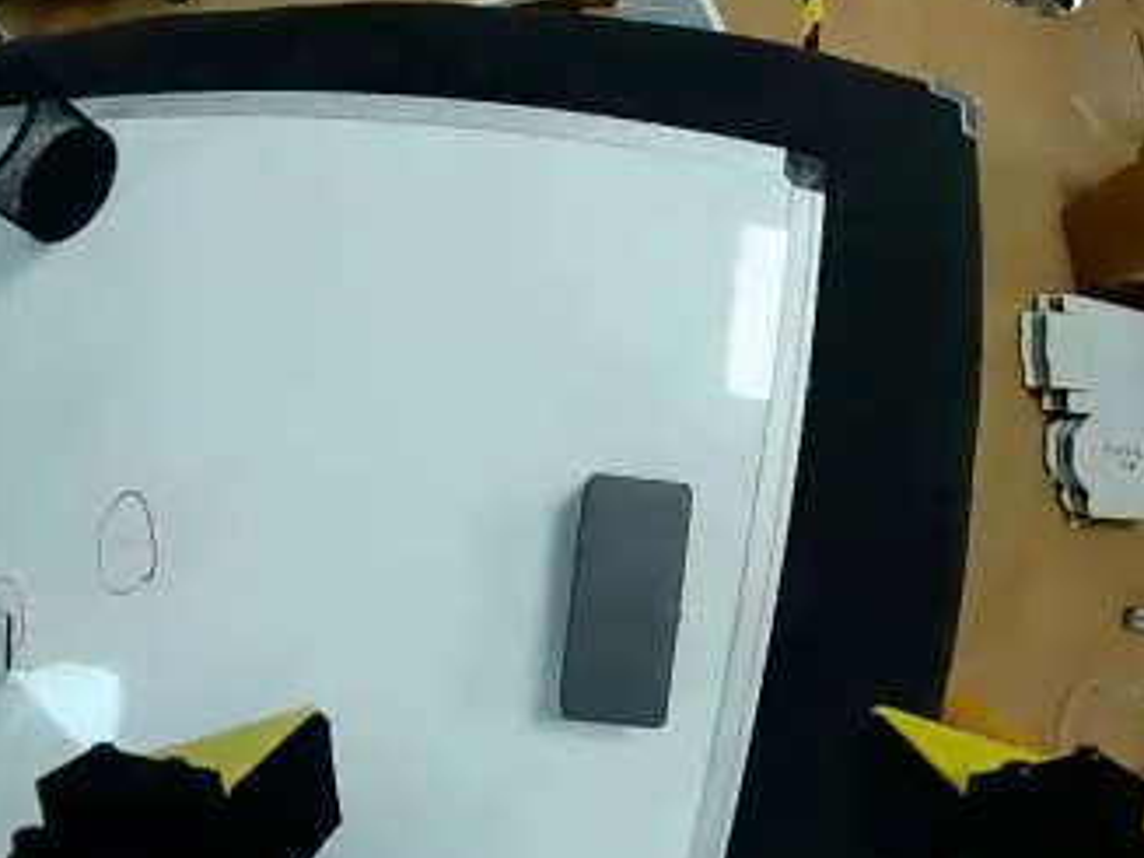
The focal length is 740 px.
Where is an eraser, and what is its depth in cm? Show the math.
Pixel: (634, 600)
Endpoints: (611, 722), (637, 478)
Size in pixels = √((637 − 611)² + (722 − 478)²) = 245 px
Actual size ≈ 10.7 cm
Depth = focal length × actual size ÷ size in pixels = 740 × 10.7 ÷ 245 = 32.3 cm
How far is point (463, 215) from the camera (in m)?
0.369
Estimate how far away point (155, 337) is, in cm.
36.2
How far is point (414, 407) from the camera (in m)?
0.359
